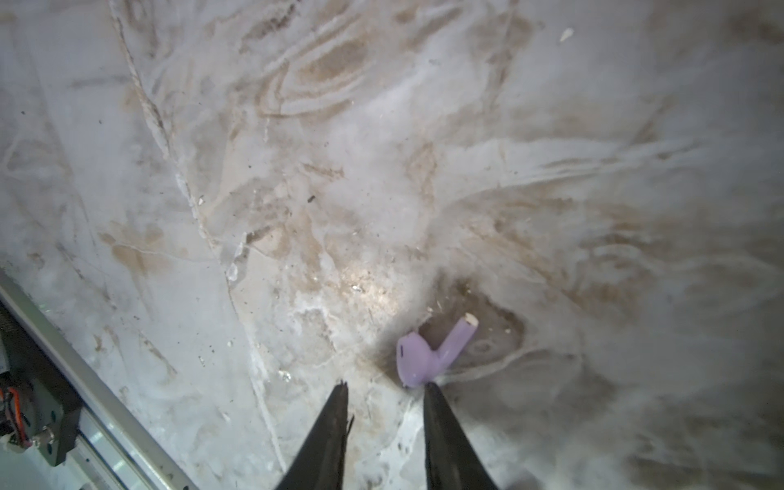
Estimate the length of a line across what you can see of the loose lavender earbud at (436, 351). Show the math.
Physical span ≈ 2.9 cm
Opposite edges: (396, 365), (470, 341)
Apparent span = √((470 - 396)² + (365 - 341)²) = 78 px
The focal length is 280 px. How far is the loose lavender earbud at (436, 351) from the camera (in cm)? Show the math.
Distance from the camera = focal length × physical span / apparent span = 280 × 2.9 / 78 = 10.4 cm
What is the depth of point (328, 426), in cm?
7.3
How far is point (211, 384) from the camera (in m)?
0.149
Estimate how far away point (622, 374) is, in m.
0.083
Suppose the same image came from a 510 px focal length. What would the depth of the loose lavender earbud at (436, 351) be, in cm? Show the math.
Distance from the camera = focal length × physical span / apparent span = 510 × 2.9 / 78 = 19.0 cm
